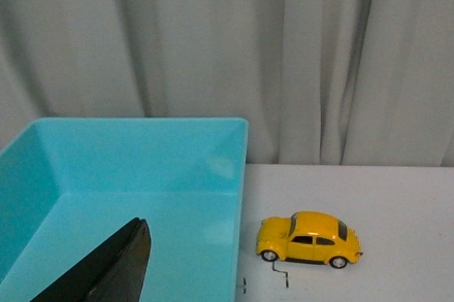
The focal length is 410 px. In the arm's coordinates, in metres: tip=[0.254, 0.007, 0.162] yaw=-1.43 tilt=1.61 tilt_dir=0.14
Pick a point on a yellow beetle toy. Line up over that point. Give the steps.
Yellow beetle toy: pixel (307, 239)
Going straight down, the gripper lands: below the picture
Offset right in the picture ≈ 0.029 m
Offset up in the picture ≈ 0.222 m
Picture right, in the arm's axes = (cos(yaw), sin(yaw)) = (cos(-1.43), sin(-1.43)) = (0.140, -0.990)
Picture up, in the arm's axes = (-sin(yaw), cos(yaw)) = (0.990, 0.140)
Move = offset right · picture right + offset up · picture up = 0.029 · (0.140, -0.990) + 0.222 · (0.990, 0.140) = (0.224, 0.002) m
Target = tip + move = (0.254, 0.007) + (0.224, 0.002) = (0.478, 0.009) m
Length of the move = √(0.224² + 0.002²) = 0.224 m
Lined up to begin with (within 0.02 m)? 0.224 ≥ 0.02, so no
